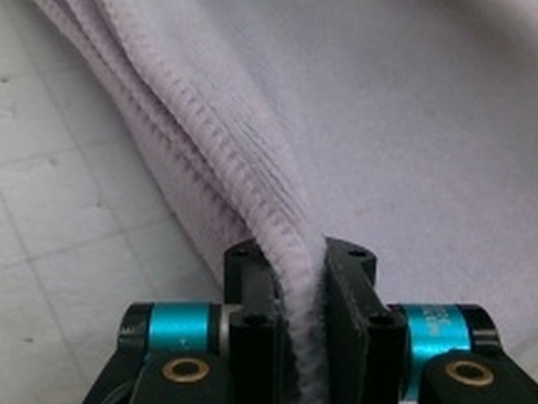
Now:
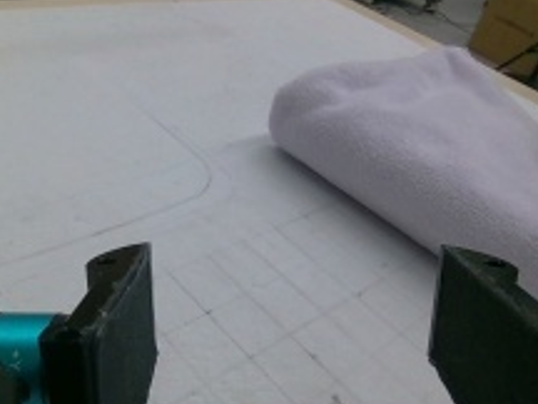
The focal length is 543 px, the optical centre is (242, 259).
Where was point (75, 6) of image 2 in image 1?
out of view
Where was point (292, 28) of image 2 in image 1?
out of view
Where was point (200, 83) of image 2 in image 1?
out of view
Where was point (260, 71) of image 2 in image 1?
out of view
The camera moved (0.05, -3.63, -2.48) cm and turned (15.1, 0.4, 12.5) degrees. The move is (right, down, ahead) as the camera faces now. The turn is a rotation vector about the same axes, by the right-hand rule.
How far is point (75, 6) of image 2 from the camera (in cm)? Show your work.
Match in image 1: out of view, so can't triangulate
Estimated depth: about 39.6 cm
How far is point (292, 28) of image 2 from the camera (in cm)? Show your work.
Match in image 1: out of view, so can't triangulate
Estimated depth: about 46.0 cm
